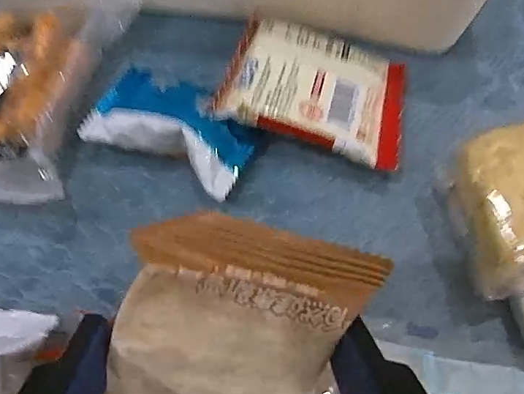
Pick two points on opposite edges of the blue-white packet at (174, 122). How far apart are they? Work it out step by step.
True span ≈ 3.7 cm
Edges: (160, 155), (192, 84)
Apparent span = √((192 - 160)² + (155 - 84)²) = 78 px
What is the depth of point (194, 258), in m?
0.11
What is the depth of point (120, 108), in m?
0.20
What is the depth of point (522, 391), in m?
0.13
